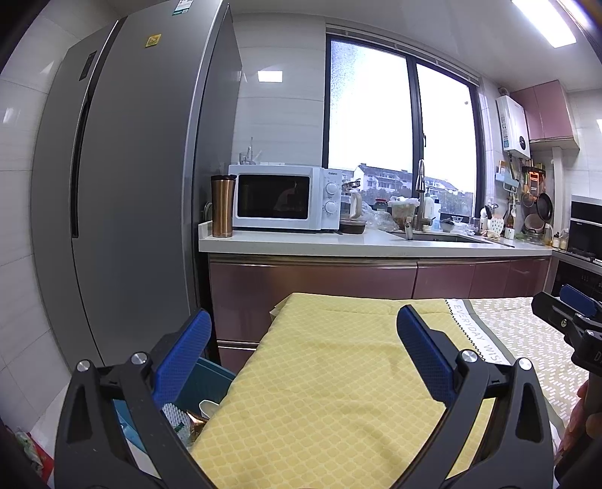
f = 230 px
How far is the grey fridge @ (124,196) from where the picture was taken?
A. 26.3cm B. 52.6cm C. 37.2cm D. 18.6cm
B.
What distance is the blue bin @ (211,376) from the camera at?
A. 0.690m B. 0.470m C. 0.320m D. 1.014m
C.
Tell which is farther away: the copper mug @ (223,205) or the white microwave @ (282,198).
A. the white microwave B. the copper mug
A.
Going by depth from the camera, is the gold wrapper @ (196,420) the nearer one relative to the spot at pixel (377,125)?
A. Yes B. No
A.
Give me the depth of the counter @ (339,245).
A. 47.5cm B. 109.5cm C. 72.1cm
C.
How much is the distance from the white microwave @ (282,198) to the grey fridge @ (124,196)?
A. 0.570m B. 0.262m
A.
